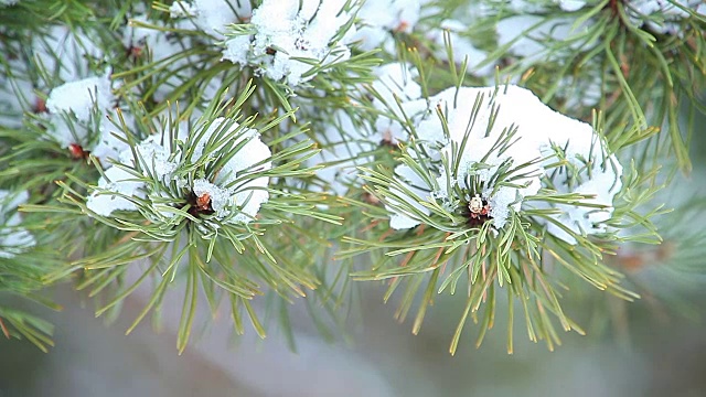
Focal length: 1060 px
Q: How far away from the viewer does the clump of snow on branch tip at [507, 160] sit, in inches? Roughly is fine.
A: 14 in.
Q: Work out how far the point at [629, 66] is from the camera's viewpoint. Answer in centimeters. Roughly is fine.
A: 47 cm.
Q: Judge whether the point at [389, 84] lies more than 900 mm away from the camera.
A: Nope.
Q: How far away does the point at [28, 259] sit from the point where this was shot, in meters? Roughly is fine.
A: 0.43 m.
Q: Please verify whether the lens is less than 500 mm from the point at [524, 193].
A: Yep.
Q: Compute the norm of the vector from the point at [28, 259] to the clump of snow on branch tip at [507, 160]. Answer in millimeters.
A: 199 mm.
